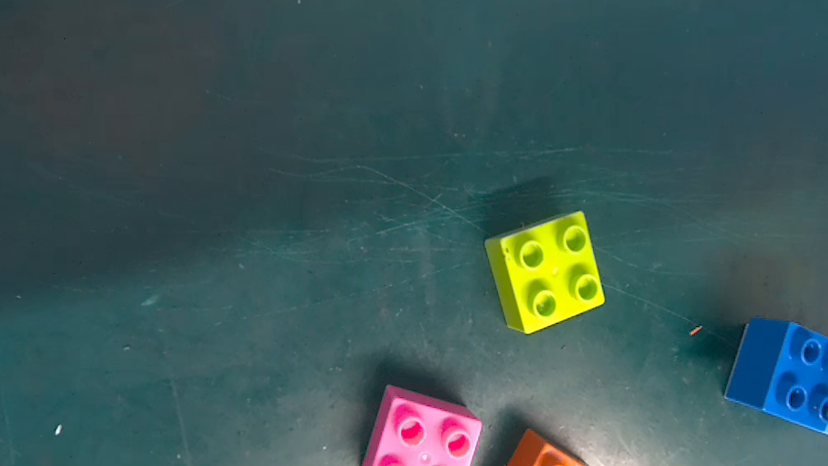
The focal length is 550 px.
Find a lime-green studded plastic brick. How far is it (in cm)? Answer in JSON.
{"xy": [540, 260], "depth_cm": 18.1}
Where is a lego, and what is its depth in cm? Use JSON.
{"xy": [426, 432], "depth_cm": 17.9}
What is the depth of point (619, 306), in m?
0.21
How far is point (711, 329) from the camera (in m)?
0.23
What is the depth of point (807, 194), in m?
0.23
